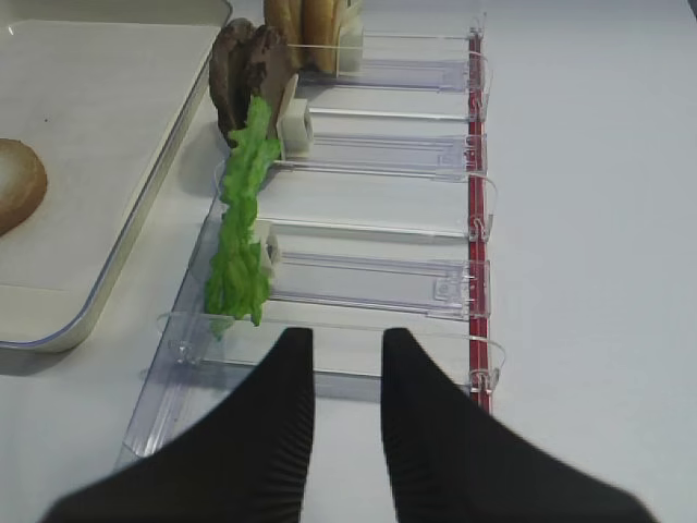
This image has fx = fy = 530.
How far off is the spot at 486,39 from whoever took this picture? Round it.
It's roughly 0.48 metres from the lens.
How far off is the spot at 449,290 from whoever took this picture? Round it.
It's roughly 0.33 metres from the lens.
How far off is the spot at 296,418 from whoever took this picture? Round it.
It's roughly 0.09 metres from the lens.
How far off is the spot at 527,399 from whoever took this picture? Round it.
It's roughly 0.29 metres from the lens.
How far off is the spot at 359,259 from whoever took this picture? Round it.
It's roughly 0.34 metres from the lens.
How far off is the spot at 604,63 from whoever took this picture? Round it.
It's roughly 0.45 metres from the lens.
